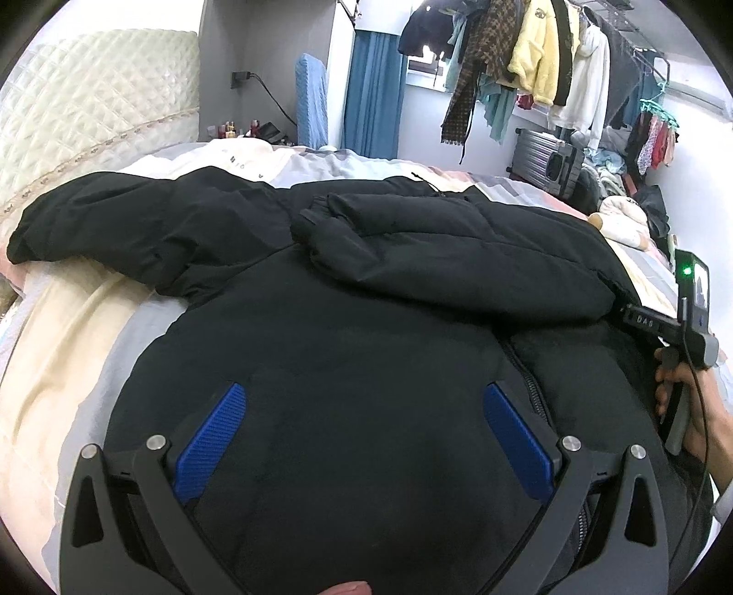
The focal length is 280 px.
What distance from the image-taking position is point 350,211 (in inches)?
10.58

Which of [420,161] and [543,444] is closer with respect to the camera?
[543,444]

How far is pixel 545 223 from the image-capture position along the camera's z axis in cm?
25.8

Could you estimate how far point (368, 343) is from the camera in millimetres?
187

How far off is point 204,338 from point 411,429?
151 millimetres

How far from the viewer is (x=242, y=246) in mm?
247

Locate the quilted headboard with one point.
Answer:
(92, 105)

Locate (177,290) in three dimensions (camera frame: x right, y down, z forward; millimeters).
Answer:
(-175, -10, 224)

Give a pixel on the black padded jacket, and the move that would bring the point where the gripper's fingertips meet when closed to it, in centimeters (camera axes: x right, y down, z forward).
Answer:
(367, 330), offset (0.3, -1.4, 6.5)

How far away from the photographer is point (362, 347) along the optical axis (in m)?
0.183

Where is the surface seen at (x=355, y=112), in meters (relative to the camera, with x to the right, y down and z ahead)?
(-0.051, -1.284, 1.608)

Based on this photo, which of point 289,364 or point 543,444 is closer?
point 543,444

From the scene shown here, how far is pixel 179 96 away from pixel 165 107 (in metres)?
0.083

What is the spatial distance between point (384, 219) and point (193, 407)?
22.7 cm

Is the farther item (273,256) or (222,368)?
(273,256)

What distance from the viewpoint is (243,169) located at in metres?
0.516

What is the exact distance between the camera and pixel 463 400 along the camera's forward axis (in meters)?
0.155

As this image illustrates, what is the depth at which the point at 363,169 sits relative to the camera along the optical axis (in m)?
0.607

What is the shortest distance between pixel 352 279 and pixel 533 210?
0.240 metres
